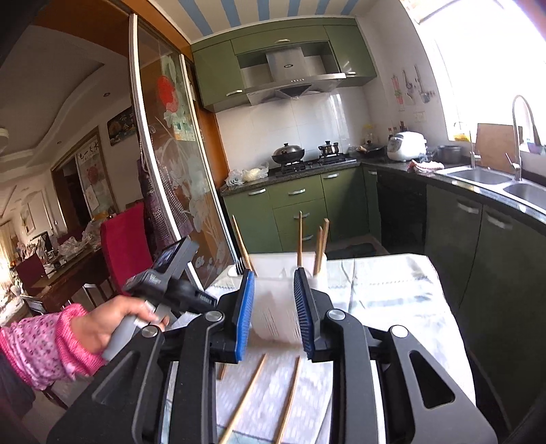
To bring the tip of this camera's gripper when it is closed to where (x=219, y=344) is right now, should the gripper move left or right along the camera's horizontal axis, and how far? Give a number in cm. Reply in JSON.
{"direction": "left", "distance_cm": 2.0}

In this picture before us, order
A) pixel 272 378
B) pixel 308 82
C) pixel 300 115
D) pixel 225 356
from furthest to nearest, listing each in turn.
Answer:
1. pixel 300 115
2. pixel 308 82
3. pixel 272 378
4. pixel 225 356

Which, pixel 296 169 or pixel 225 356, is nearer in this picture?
pixel 225 356

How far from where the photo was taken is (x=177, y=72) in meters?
1.22

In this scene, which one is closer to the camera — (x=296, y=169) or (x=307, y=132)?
(x=296, y=169)

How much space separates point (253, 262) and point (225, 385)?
227 mm

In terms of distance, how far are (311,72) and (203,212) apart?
6.292 feet

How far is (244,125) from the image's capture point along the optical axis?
83.08 inches

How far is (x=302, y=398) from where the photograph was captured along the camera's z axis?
228mm

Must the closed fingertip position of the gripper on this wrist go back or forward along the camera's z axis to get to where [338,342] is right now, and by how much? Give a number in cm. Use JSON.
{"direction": "back", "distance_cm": 6.1}

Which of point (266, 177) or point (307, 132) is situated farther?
point (307, 132)

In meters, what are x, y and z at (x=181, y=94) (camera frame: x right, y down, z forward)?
(-0.688, -1.008, 1.282)

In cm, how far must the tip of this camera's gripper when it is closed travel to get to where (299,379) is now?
24.6

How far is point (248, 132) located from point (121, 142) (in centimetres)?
177.0

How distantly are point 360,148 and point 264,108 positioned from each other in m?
1.12

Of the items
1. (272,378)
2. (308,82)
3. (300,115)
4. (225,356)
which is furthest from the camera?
(300,115)

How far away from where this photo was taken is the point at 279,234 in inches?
77.08

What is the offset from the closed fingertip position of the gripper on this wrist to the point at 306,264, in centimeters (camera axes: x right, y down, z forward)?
(5.2, 2.1, 18.1)

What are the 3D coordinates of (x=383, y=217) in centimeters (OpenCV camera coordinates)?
(88.9, -6.6, 149.7)

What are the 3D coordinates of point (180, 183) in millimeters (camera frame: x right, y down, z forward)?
(-538, -250, 1154)

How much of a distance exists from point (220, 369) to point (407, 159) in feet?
5.30

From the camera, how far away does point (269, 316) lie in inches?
12.55

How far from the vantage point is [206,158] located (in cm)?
164.3

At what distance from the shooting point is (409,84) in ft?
3.94

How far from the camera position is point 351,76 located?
5.030ft

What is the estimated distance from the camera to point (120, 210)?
2.45 metres

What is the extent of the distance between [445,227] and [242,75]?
2.01 meters
